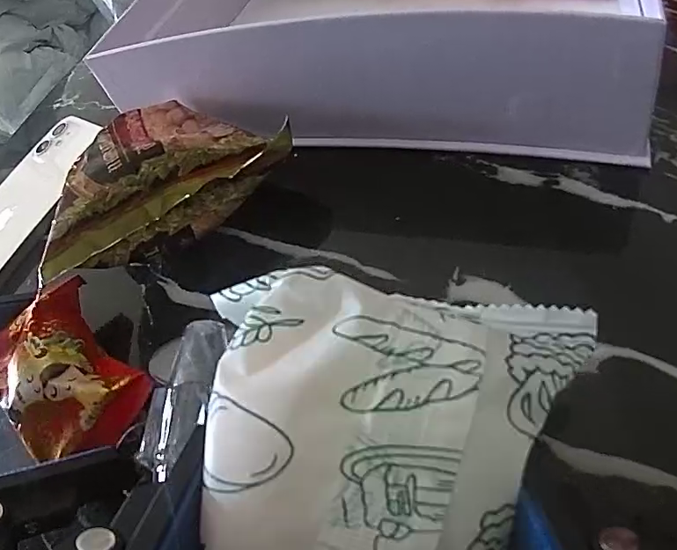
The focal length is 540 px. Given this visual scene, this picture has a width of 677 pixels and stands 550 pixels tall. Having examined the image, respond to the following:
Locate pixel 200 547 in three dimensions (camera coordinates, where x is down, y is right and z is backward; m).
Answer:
(0.050, -0.026, -0.088)

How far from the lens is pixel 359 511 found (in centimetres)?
8.5

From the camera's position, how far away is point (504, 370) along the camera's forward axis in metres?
0.100

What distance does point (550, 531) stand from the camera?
0.252 feet

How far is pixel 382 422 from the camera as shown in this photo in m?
0.092

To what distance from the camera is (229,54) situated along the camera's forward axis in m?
0.181

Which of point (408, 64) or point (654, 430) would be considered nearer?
point (654, 430)

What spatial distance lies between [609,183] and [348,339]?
11.8cm

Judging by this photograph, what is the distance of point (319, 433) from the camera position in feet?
0.301

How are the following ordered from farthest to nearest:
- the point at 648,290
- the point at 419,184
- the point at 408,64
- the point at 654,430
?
the point at 419,184, the point at 408,64, the point at 648,290, the point at 654,430

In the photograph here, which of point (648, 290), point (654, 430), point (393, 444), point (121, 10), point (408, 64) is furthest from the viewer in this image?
point (121, 10)

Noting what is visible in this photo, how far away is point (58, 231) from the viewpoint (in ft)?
0.539

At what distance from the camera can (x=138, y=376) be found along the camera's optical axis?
0.525 feet

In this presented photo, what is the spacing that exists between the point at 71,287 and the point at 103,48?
0.111 meters

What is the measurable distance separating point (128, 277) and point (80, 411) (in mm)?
67

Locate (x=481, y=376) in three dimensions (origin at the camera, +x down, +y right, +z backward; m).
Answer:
(0.019, 0.027, -0.098)

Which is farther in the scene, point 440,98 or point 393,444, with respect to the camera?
point 440,98

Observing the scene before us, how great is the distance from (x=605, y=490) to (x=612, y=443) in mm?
13

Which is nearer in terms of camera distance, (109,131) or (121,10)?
(109,131)

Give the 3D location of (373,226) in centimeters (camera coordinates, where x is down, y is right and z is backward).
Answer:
(-1.6, 1.2, -18.2)

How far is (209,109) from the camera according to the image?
21.0 centimetres

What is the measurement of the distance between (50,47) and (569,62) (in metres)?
0.814

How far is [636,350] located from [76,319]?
0.178 m
